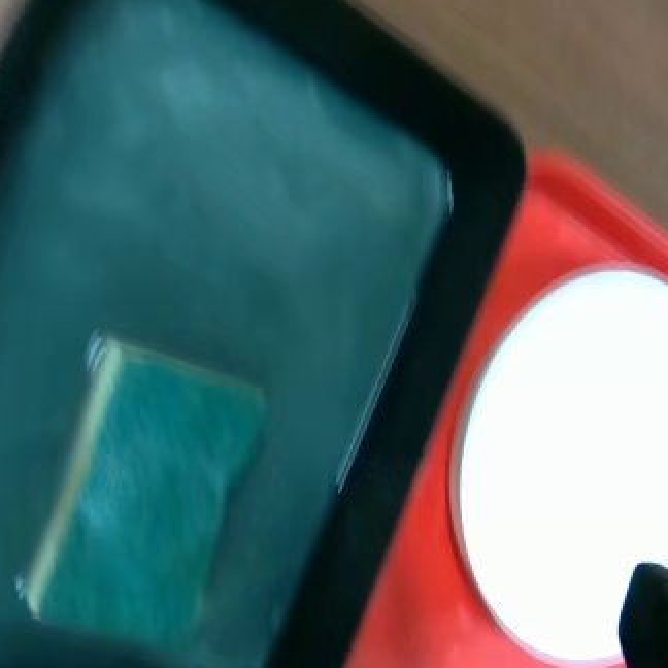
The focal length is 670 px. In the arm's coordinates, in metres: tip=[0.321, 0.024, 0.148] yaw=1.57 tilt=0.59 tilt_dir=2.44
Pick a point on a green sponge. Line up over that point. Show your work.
Green sponge: at (172, 415)
Spot straight below the gripper: (125, 459)
Offset right in the image ≈ 0.015 m
Offset up in the image ≈ 0.014 m
Image right, in the arm's axes = (cos(yaw), sin(yaw)) = (cos(1.57), sin(1.57)) = (0.001, 1.000)
Image up, in the arm's axes = (-sin(yaw), cos(yaw)) = (-1.000, 0.001)
Move = offset right × image right + offset up × image up = 0.015 × (0.001, 1.000) + 0.014 × (-1.000, 0.001) = (-0.014, 0.015) m
Target = tip + move = (0.321, 0.024) + (-0.014, 0.015) = (0.307, 0.039) m
Distance to move = √((-0.014)² + 0.015²) = 0.021 m
Lined up to begin with (within 0.02 m)? 0.021 ≥ 0.02, so no
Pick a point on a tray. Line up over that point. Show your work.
Tray: at (112, 225)
Spot straight below the gripper: (125, 459)
Offset right in the image ≈ -0.001 m
Offset up in the image ≈ 0.080 m
Image right, in the arm's axes = (cos(yaw), sin(yaw)) = (cos(1.57), sin(1.57)) = (0.001, 1.000)
Image up, in the arm's axes = (-sin(yaw), cos(yaw)) = (-1.000, 0.001)
Move = offset right × image right + offset up × image up = -0.001 × (0.001, 1.000) + 0.080 × (-1.000, 0.001) = (-0.080, -0.001) m
Target = tip + move = (0.321, 0.024) + (-0.080, -0.001) = (0.241, 0.023) m
Distance to move = √((-0.080)² + (-0.001)²) = 0.080 m
Lined up to begin with (within 0.02 m)? 0.080 ≥ 0.02, so no
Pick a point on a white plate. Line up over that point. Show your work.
White plate: at (592, 469)
Spot straight below the gripper: (125, 459)
Offset right in the image ≈ 0.236 m
Offset up in the image ≈ -0.022 m
Image right, in the arm's axes = (cos(yaw), sin(yaw)) = (cos(1.57), sin(1.57)) = (0.001, 1.000)
Image up, in the arm's axes = (-sin(yaw), cos(yaw)) = (-1.000, 0.001)
Move = offset right × image right + offset up × image up = 0.236 × (0.001, 1.000) + (-0.022) × (-1.000, 0.001) = (0.022, 0.236) m
Target = tip + move = (0.321, 0.024) + (0.022, 0.236) = (0.343, 0.260) m
Distance to move = √(0.022² + 0.236²) = 0.237 m
Lined up to begin with (within 0.02 m)? 0.237 ≥ 0.02, so no
